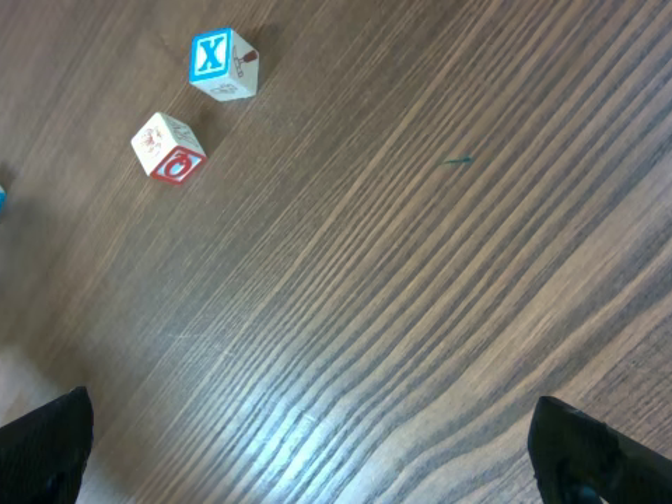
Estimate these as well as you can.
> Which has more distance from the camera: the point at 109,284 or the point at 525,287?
point at 109,284
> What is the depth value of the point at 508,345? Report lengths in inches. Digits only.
8.4
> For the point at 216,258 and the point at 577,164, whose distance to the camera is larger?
point at 216,258
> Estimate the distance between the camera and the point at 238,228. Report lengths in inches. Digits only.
11.0
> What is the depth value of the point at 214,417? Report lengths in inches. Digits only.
10.8
